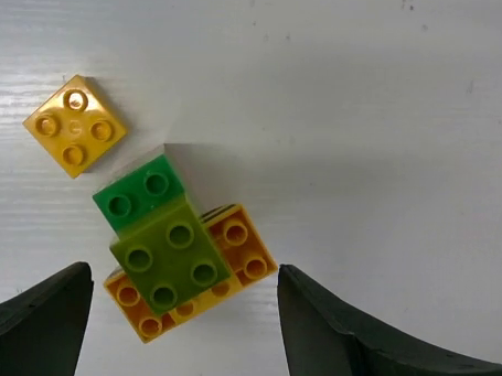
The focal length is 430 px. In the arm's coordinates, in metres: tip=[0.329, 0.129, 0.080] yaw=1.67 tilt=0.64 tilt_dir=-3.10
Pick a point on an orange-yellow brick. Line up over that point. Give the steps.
Orange-yellow brick: pixel (75, 125)
Going straight down, the gripper lands at: (182, 273)
Gap right in the picture ≈ -0.044 m
Gap up in the picture ≈ 0.050 m
Picture right, in the arm's axes = (cos(yaw), sin(yaw)) = (cos(1.67), sin(1.67)) = (-0.099, 0.995)
Picture up, in the arm's axes = (-sin(yaw), cos(yaw)) = (-0.995, -0.099)
Move = gap right × picture right + gap up × picture up = -0.044 × (-0.099, 0.995) + 0.050 × (-0.995, -0.099) = (-0.045, -0.049) m
Target = tip + move = (0.329, 0.129) + (-0.045, -0.049) = (0.284, 0.080) m
Distance to move = √((-0.045)² + (-0.049)²) = 0.067 m
Lined up before moving (within 0.02 m)? 0.067 ≥ 0.02, so no
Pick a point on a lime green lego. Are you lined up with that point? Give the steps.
Lime green lego: pixel (169, 255)
Going straight down, the gripper lands at: (182, 273)
Gap right in the picture ≈ -0.004 m
Gap up in the picture ≈ 0.006 m
Picture right, in the arm's axes = (cos(yaw), sin(yaw)) = (cos(1.67), sin(1.67)) = (-0.099, 0.995)
Picture up, in the arm's axes = (-sin(yaw), cos(yaw)) = (-0.995, -0.099)
Move = gap right × picture right + gap up × picture up = -0.004 × (-0.099, 0.995) + 0.006 × (-0.995, -0.099) = (-0.006, -0.005) m
Target = tip + move = (0.329, 0.129) + (-0.006, -0.005) = (0.323, 0.124) m
Distance to move = √((-0.006)² + (-0.005)²) = 0.008 m
Lined up (within 0.02 m)? 0.008 < 0.02, so yes
